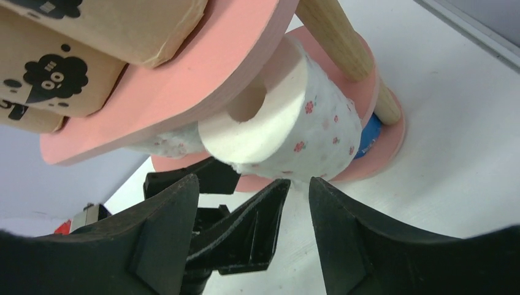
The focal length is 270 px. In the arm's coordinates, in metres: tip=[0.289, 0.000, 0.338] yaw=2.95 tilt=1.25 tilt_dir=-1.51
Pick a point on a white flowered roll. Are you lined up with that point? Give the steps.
White flowered roll: pixel (284, 134)
Spot straight below the gripper: (386, 208)
Error right in the image ≈ 0.004 m
Error up in the image ≈ 0.034 m
Image right, in the arm's axes = (cos(yaw), sin(yaw)) = (cos(2.95), sin(2.95)) = (-0.982, 0.190)
Image up, in the arm's axes = (-sin(yaw), cos(yaw)) = (-0.190, -0.982)
Move = error right × image right + error up × image up = 0.004 × (-0.982, 0.190) + 0.034 × (-0.190, -0.982) = (-0.010, -0.033) m
Target = tip + move = (0.289, 0.000) + (-0.010, -0.033) = (0.279, -0.033) m
Distance to move = √((-0.010)² + (-0.033)²) = 0.034 m
Lined up (within 0.02 m)? 0.034 ≥ 0.02, so no
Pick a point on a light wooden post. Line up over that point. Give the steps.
Light wooden post: pixel (320, 13)
Spot straight below the gripper: (386, 208)
Error right in the image ≈ 0.034 m, after correcting for the viewing angle (in raw pixels, the point is left of the landing spot)
Error up in the image ≈ 0.123 m
Image right, in the arm's axes = (cos(yaw), sin(yaw)) = (cos(2.95), sin(2.95)) = (-0.982, 0.190)
Image up, in the arm's axes = (-sin(yaw), cos(yaw)) = (-0.190, -0.982)
Move = error right × image right + error up × image up = 0.034 × (-0.982, 0.190) + 0.123 × (-0.190, -0.982) = (-0.057, -0.114) m
Target = tip + move = (0.289, 0.000) + (-0.057, -0.114) = (0.232, -0.114) m
Distance to move = √((-0.057)² + (-0.114)²) = 0.127 m
Lined up before moving (within 0.02 m)? 0.127 ≥ 0.02, so no
